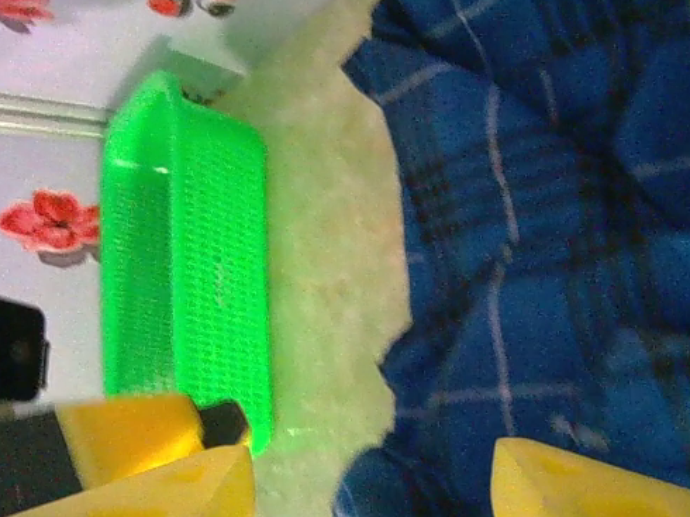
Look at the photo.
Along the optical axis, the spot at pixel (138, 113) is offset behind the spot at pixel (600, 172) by 318 mm.
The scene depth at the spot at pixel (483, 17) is 266 mm.
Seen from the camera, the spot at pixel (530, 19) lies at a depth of 247 mm.
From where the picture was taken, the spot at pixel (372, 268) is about 381 mm away.
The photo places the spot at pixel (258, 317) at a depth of 492 mm.
